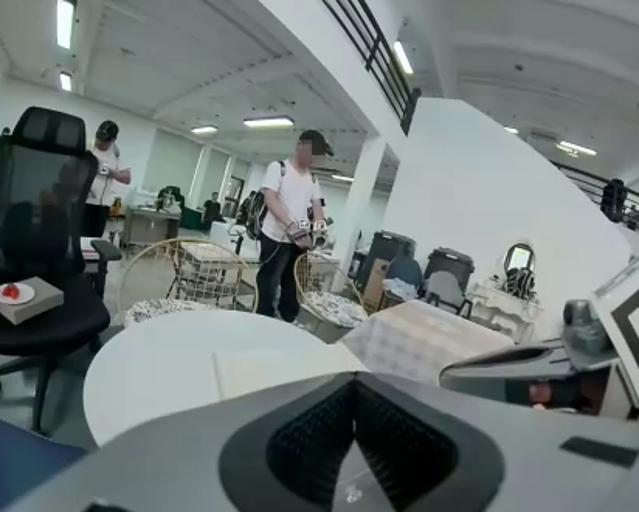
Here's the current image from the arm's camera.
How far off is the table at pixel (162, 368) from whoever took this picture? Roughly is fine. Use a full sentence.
The distance from the camera to the table at pixel (162, 368) is 0.4m.
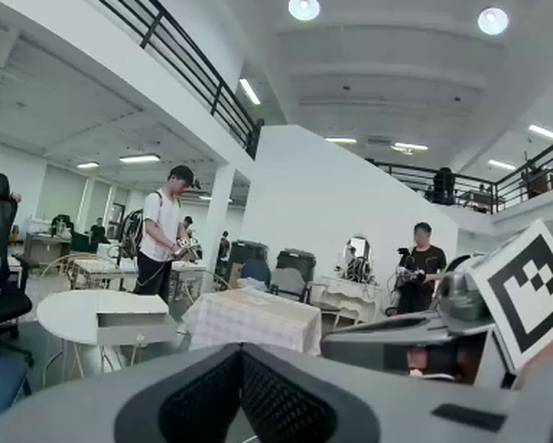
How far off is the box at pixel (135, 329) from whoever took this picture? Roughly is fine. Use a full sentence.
The distance from the camera to the box at pixel (135, 329) is 0.5m.
